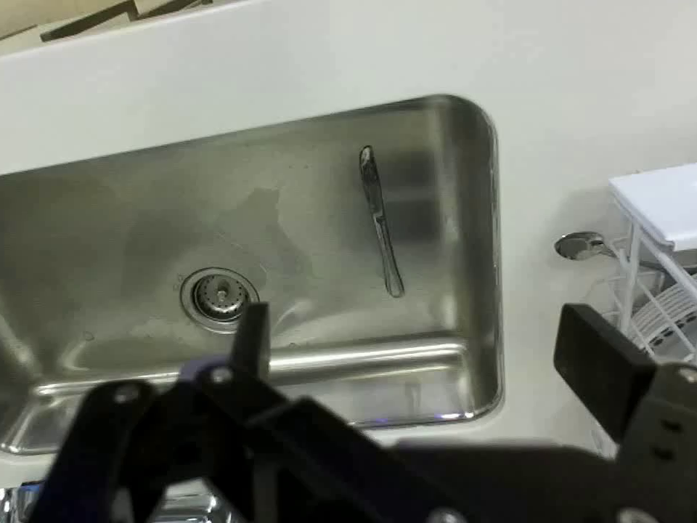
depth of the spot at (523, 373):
64.3 cm
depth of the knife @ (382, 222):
68.1 cm
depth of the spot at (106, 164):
64.8 cm
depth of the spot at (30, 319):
79.4 cm
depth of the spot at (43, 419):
82.4 cm
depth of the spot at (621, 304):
55.5 cm
